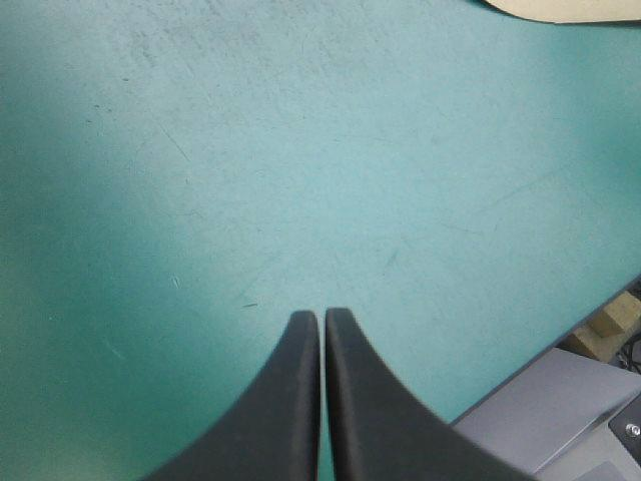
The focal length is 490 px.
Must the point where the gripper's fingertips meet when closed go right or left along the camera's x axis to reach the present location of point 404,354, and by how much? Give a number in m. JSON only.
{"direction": "right", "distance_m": 0.055}

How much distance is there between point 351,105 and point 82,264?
22.3cm

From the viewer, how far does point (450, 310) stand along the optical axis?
33.0 cm

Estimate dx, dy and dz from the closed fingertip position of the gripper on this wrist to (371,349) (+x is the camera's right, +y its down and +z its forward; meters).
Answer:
(0.009, -0.006, -0.025)

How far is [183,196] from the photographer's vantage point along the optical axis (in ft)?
1.153

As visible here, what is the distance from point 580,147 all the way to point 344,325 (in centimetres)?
34.2

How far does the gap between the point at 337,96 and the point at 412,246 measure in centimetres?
13.2

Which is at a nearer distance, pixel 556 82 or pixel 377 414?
pixel 377 414

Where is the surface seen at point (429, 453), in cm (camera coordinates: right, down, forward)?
(1.4, 3.0, 6.2)

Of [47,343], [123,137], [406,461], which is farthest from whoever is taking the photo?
[123,137]

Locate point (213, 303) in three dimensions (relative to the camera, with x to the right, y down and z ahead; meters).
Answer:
(-0.067, 0.057, 0.325)

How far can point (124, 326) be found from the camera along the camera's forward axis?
31.7 cm

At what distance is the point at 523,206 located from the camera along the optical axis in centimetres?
35.9

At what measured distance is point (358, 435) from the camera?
6.8cm

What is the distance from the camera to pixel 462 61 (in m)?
0.404

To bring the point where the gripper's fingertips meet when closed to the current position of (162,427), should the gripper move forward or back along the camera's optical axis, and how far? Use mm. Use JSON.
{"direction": "forward", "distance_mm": 177}

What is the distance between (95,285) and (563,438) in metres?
0.378

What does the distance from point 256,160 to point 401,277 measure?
0.134m

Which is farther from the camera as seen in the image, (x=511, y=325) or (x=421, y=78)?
(x=421, y=78)

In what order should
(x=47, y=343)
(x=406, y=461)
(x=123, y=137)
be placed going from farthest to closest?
(x=123, y=137)
(x=47, y=343)
(x=406, y=461)

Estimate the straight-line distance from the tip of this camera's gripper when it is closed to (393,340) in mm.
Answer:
213

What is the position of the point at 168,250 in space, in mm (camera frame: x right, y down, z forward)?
(-100, 23, 337)

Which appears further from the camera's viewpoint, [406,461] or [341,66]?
[341,66]

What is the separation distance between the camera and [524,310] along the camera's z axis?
0.332 metres

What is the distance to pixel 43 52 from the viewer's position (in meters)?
0.390

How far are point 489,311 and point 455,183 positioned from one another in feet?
0.307

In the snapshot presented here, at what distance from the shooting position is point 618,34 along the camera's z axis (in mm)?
419
